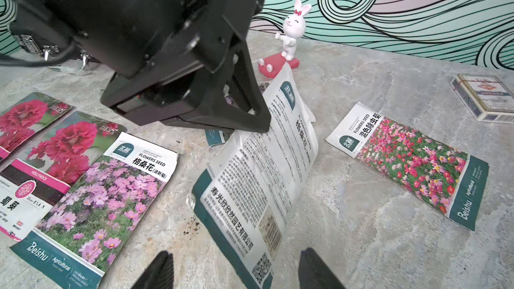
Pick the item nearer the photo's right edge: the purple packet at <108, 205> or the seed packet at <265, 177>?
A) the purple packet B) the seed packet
B
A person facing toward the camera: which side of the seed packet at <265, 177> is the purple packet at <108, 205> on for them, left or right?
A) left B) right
B
